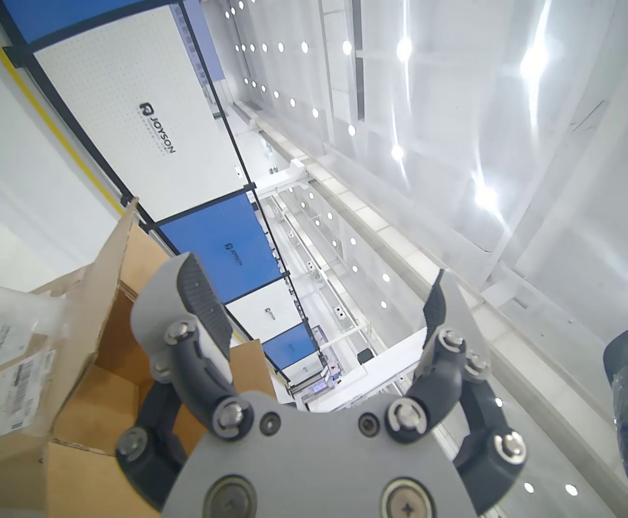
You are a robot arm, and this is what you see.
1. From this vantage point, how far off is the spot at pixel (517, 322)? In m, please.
That's 7.58 m.
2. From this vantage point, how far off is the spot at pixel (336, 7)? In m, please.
That's 8.39 m.
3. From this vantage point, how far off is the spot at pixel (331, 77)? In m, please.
That's 10.41 m.
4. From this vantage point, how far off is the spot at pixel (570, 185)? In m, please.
That's 5.29 m.
